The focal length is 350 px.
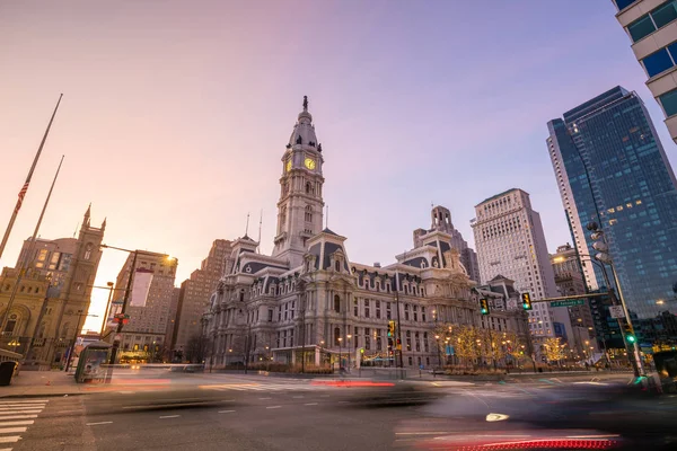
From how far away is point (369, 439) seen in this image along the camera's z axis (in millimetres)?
8789

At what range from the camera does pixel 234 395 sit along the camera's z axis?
1977cm

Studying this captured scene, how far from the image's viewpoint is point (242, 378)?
138 ft

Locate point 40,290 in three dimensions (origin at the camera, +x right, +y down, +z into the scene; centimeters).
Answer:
(-6300, 1369, 7425)

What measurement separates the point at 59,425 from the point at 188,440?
474 cm

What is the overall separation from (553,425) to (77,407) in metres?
16.9

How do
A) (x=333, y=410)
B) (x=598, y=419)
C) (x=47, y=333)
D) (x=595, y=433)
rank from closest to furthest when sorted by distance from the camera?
(x=595, y=433)
(x=598, y=419)
(x=333, y=410)
(x=47, y=333)

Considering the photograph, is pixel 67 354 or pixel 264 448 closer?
pixel 264 448

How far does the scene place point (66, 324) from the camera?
78688 mm

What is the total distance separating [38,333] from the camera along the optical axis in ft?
241

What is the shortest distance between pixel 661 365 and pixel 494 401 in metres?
14.1

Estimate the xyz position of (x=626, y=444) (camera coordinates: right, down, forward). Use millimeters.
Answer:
(6064, 4616, 7398)

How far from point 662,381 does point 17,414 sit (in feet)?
99.7

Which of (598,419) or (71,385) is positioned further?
(71,385)

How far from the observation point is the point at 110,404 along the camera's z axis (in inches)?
588

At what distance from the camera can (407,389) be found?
25.5m

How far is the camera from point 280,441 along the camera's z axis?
8430 millimetres

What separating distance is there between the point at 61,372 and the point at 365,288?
2024 inches

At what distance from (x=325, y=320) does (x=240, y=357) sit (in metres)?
26.9

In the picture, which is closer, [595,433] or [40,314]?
[595,433]

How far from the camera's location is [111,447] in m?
7.92

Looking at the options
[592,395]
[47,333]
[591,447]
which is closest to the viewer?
[591,447]

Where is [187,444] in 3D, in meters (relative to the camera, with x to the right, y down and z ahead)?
(-3.50, 5.10, 8.18)
